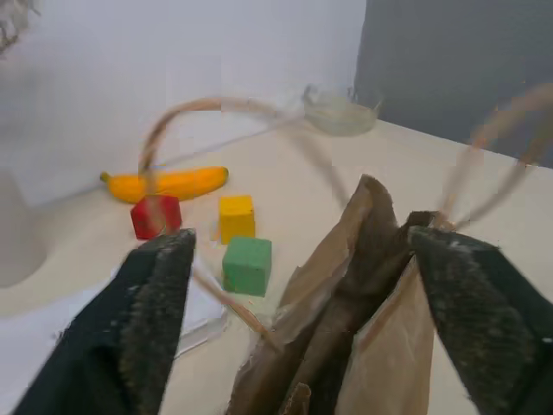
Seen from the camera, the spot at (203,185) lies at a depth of 0.50 meters.
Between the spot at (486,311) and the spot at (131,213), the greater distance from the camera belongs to the spot at (131,213).
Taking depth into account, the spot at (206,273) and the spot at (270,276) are 0.07 meters apart.
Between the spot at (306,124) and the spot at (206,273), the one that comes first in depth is the spot at (206,273).
